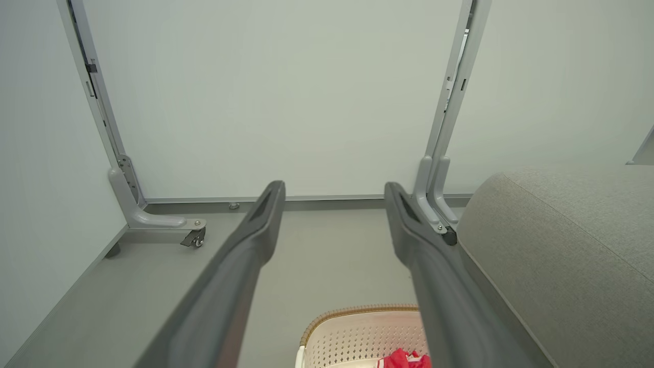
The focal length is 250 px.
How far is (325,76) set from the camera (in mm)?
732

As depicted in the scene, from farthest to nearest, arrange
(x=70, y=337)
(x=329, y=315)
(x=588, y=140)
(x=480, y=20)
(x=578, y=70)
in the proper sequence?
(x=588, y=140)
(x=578, y=70)
(x=480, y=20)
(x=70, y=337)
(x=329, y=315)

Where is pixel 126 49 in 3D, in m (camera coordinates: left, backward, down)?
(0.538, -0.631, -0.393)

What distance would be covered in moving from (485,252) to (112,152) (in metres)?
1.032

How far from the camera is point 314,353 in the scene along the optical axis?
1.530 feet

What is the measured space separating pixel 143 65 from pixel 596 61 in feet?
4.725

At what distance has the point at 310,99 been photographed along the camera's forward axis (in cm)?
76.3

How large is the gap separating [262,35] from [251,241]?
74.6cm

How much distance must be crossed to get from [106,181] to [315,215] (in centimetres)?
66.1

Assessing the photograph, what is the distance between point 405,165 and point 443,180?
17.0cm

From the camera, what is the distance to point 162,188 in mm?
856

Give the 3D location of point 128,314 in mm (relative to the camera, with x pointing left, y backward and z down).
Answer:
(498, -594, 298)

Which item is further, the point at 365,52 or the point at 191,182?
the point at 191,182

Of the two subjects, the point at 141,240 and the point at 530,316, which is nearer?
the point at 530,316

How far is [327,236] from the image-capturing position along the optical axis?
886 millimetres

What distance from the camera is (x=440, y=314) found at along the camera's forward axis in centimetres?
6.2

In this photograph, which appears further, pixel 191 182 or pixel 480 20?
pixel 191 182

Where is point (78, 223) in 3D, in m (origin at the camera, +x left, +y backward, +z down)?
(0.590, -0.558, 0.066)

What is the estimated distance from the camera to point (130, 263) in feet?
2.386

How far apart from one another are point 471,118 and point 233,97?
2.604 feet

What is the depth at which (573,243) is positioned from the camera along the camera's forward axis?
1.387 ft

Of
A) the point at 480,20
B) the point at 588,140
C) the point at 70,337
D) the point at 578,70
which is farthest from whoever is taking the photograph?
the point at 588,140

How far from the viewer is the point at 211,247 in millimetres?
805
